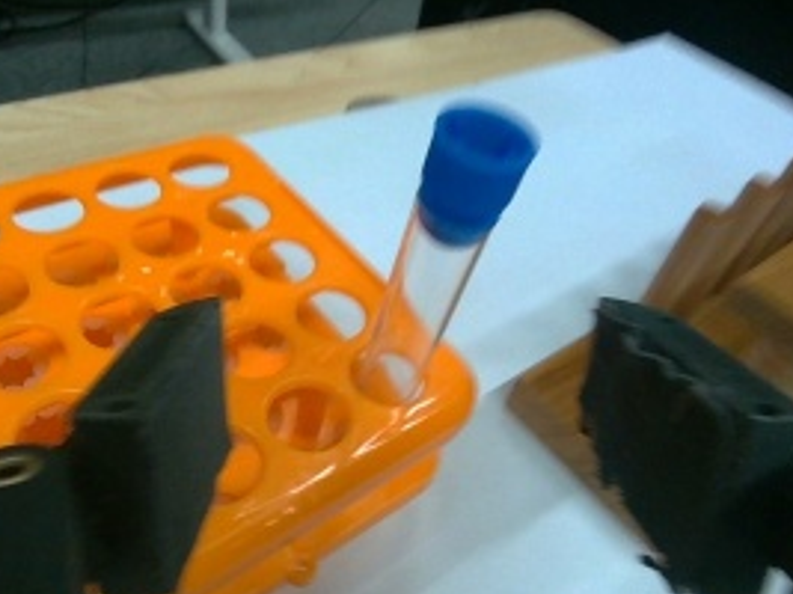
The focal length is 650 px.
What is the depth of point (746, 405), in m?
0.07
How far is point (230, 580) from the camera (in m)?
0.14
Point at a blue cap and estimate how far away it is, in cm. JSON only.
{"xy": [476, 170], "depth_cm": 9.6}
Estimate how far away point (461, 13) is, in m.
1.38
